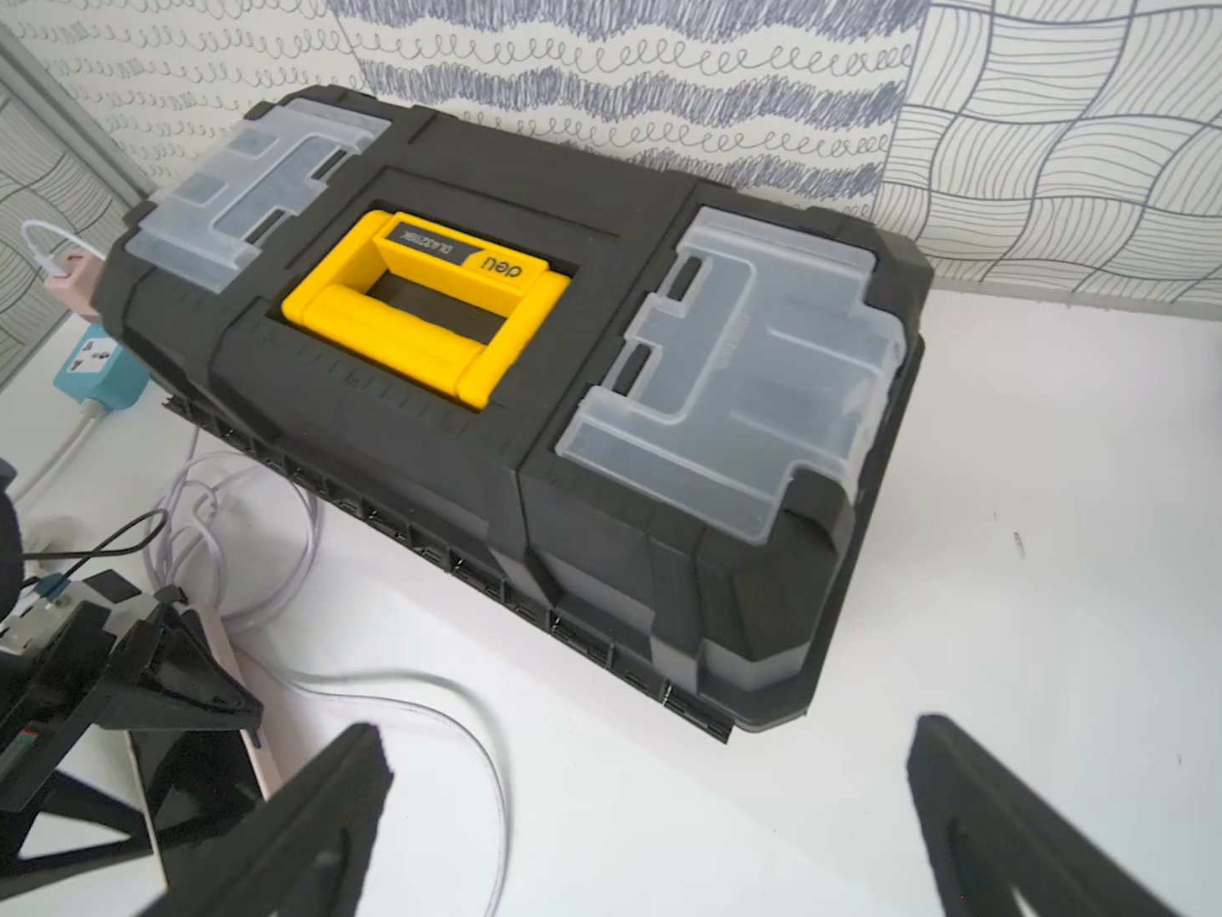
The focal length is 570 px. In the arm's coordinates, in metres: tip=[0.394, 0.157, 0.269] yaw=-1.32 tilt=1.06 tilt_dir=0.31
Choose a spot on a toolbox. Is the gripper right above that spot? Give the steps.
Toolbox: at (579, 362)
Going straight down, the gripper lands at: (688, 814)
Error right in the picture ≈ -0.033 m
Error up in the picture ≈ 0.136 m
Picture right, in the arm's axes = (cos(yaw), sin(yaw)) = (cos(-1.32), sin(-1.32)) = (0.248, -0.969)
Picture up, in the arm's axes = (-sin(yaw), cos(yaw)) = (0.969, 0.248)
Move = error right × picture right + error up × picture up = -0.033 × (0.248, -0.969) + 0.136 × (0.969, 0.248) = (0.124, 0.066) m
Goal = tip + move = (0.394, 0.157) + (0.124, 0.066) = (0.518, 0.223) m
Length of the move = √(0.124² + 0.066²) = 0.140 m
Lined up (within 0.02 m)? 0.140 ≥ 0.02, so no
